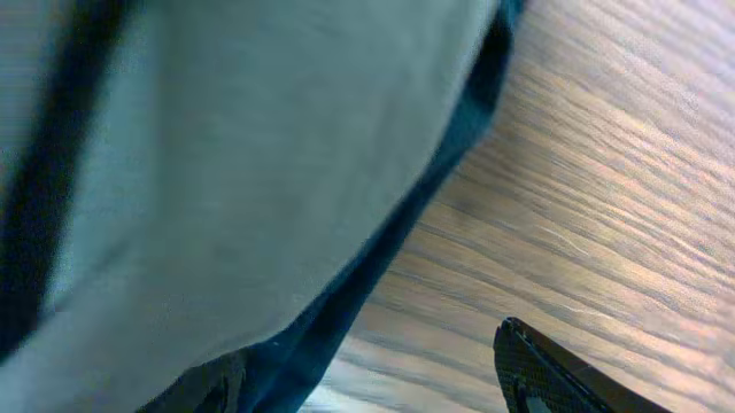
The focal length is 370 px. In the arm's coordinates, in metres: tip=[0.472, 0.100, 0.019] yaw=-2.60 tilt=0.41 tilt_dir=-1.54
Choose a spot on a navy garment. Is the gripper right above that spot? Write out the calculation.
Navy garment: at (289, 359)
Going straight down, the gripper lands at: (349, 301)
Gap right in the image ≈ -0.019 m
Gap up in the image ≈ -0.020 m
Image right, in the arm's axes = (cos(yaw), sin(yaw)) = (cos(-2.60), sin(-2.60)) = (-0.857, -0.516)
Image up, in the arm's axes = (-sin(yaw), cos(yaw)) = (0.516, -0.857)
Move = gap right · image right + gap up · image up = -0.019 · (-0.857, -0.516) + (-0.020) · (0.516, -0.857) = (0.006, 0.027) m
Goal = tip + move = (0.472, 0.100) + (0.006, 0.027) = (0.478, 0.127) m
Distance to move = √(0.006² + 0.027²) = 0.028 m
Lined up (within 0.02 m)? 0.028 ≥ 0.02, so no
